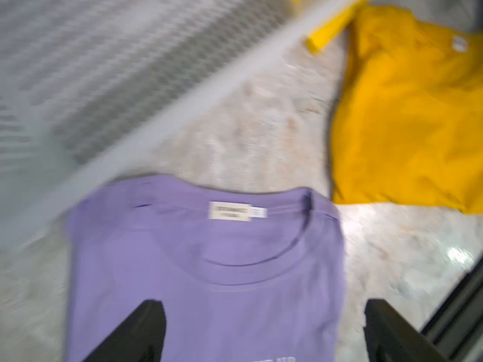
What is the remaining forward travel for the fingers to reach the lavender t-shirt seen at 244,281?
12.4 cm forward.
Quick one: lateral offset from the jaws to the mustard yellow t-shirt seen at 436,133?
That's 21.2 cm right.
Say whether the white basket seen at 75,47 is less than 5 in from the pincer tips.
no
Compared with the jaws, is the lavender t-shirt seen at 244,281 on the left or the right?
Pretty sure it's left.
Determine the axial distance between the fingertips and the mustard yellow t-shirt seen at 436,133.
About 23.0 cm, forward only.
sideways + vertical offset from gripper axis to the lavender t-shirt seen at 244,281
Move 2.2 cm left and 13.4 cm down.
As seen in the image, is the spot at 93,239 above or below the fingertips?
The spot at 93,239 appears above the fingertips in the image.
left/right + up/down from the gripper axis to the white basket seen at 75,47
Go 18.6 cm left and 7.6 cm up.
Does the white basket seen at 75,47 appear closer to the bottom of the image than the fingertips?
No.
